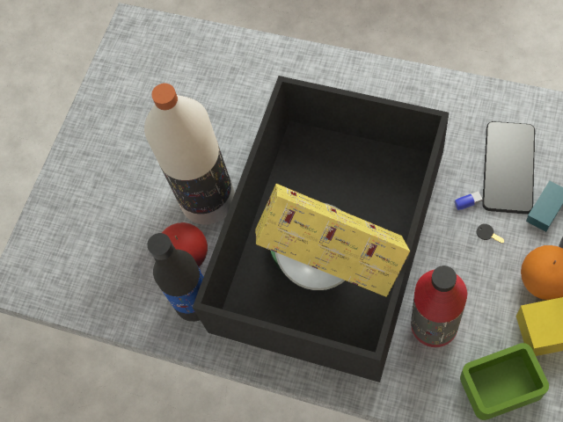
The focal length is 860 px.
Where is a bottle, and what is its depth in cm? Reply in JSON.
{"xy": [438, 307], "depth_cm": 108.7}
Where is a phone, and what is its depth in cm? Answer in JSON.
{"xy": [508, 167], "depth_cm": 131.9}
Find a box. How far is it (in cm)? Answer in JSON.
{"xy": [331, 240], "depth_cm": 112.8}
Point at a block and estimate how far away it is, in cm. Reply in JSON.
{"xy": [546, 207], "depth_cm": 127.1}
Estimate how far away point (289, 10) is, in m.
2.371
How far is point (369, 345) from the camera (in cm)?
123.2
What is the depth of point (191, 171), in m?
1.179
